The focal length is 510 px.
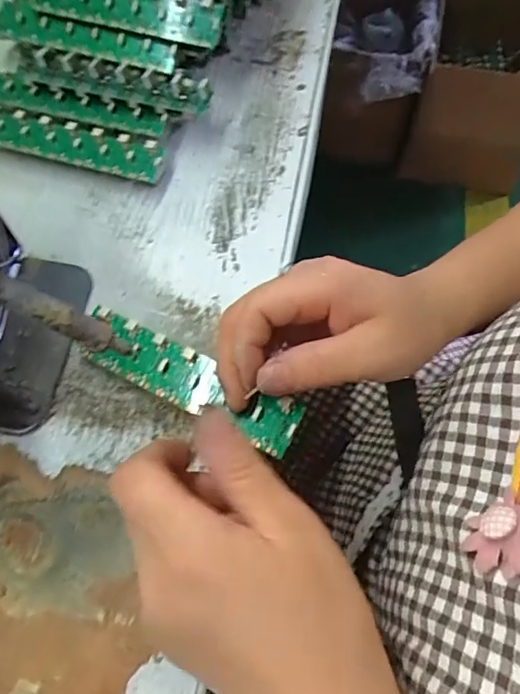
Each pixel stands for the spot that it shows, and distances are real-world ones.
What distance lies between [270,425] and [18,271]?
7.57 inches

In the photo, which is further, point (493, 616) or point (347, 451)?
point (347, 451)

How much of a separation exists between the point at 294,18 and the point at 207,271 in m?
0.260

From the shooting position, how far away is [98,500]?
270 millimetres

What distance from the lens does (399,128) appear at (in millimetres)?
1070

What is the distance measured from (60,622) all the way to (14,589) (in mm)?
29

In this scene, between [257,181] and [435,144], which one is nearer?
[257,181]

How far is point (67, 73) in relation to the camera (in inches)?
13.72

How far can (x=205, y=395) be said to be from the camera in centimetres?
27.0

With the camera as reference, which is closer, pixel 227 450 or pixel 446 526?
pixel 227 450

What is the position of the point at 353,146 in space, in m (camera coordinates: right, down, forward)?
(0.210, -0.454, 1.136)

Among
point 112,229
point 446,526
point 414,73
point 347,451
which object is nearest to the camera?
point 446,526

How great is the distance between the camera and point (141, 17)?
1.153 feet

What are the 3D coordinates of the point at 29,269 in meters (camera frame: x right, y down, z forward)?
(-0.148, -0.050, 0.322)

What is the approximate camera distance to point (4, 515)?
10.42 inches

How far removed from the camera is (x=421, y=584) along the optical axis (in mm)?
227

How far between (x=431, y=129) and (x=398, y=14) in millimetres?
300

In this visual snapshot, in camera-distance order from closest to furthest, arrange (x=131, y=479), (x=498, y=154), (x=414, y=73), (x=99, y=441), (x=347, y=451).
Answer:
(x=131, y=479), (x=99, y=441), (x=347, y=451), (x=414, y=73), (x=498, y=154)

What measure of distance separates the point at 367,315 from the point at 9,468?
205mm

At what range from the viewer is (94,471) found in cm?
27.4

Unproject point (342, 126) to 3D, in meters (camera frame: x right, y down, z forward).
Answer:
(0.180, -0.484, 1.099)

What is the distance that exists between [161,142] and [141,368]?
0.167 m

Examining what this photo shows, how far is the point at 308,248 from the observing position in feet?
4.533
